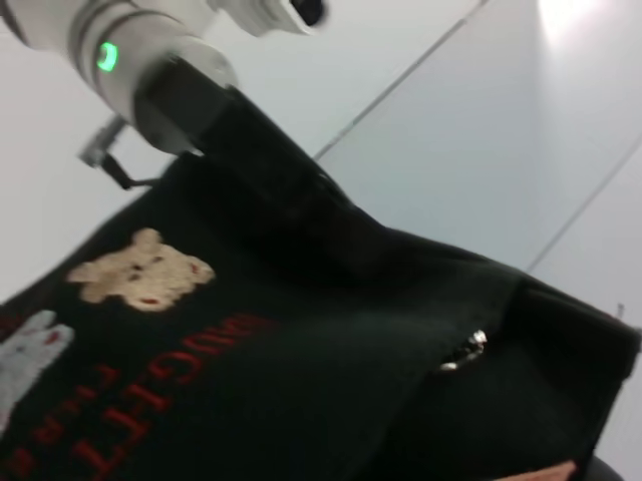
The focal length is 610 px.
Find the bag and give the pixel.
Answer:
[302, 331]

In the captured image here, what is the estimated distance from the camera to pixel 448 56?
0.992 m

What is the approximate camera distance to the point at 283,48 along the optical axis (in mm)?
883

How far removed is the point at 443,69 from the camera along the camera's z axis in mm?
979

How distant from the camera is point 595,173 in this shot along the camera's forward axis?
76.3cm

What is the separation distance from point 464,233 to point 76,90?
0.515 metres

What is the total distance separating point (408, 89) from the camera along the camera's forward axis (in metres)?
0.980

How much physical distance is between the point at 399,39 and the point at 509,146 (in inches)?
11.03

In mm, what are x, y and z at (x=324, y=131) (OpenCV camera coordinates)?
(-5, -177, 971)

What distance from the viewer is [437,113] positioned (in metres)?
0.927

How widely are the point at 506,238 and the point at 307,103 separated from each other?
37.9 centimetres

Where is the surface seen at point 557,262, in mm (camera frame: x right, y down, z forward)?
(264, 23, 704)

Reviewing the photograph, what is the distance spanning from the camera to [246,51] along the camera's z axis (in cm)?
85.3

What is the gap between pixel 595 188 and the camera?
0.748 m

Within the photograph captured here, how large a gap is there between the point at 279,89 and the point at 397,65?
221 mm
